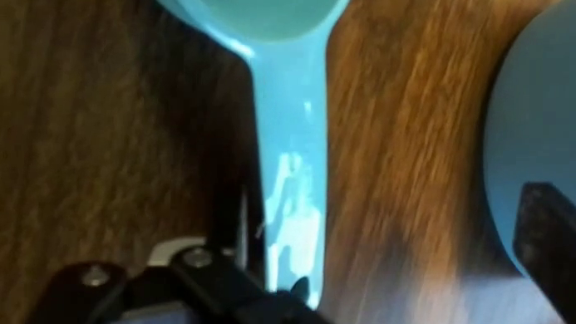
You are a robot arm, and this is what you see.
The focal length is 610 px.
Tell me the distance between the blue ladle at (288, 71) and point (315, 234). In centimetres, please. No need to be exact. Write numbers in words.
Five centimetres
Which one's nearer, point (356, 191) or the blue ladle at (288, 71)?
The blue ladle at (288, 71)
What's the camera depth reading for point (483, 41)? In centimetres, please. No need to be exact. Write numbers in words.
Twenty-four centimetres
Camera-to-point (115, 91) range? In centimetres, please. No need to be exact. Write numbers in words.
Fourteen centimetres
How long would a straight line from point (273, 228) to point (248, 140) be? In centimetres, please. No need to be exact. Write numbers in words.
Three centimetres
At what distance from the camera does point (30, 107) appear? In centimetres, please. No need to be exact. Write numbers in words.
Thirteen centimetres
